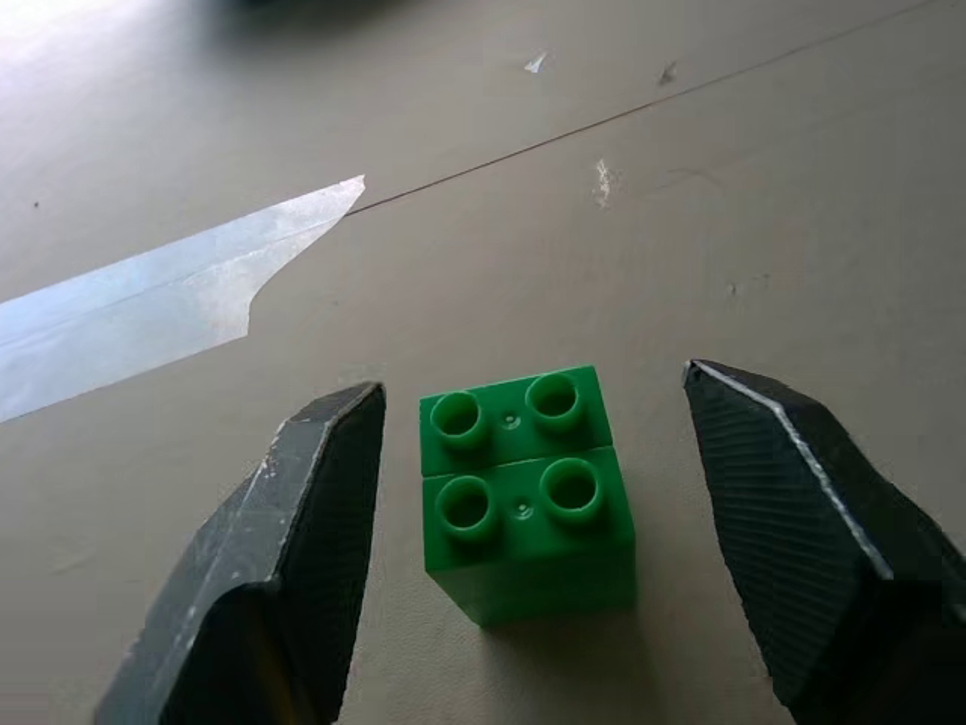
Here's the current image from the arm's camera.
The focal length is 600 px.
Edge to edge, the small green studded plastic block at pixel (526, 493) spans 32mm.
Taking its longest dimension, the small green studded plastic block at pixel (526, 493) measures about 45mm.
